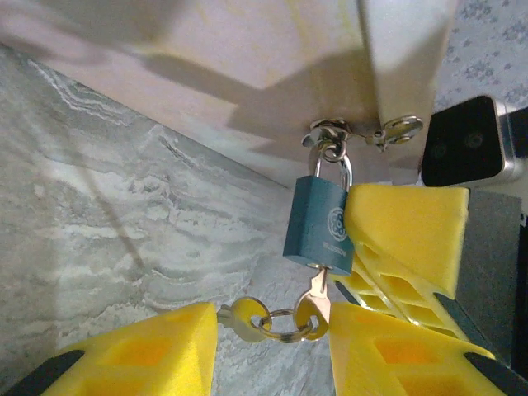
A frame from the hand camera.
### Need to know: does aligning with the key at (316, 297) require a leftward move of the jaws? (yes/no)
no

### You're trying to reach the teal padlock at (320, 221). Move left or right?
right

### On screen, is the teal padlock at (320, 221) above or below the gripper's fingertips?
above

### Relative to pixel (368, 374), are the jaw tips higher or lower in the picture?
higher

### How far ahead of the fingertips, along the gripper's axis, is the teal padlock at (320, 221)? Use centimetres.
1.3 centimetres

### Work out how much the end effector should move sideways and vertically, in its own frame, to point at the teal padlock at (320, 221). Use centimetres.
1.4 centimetres right, then 2.5 centimetres up

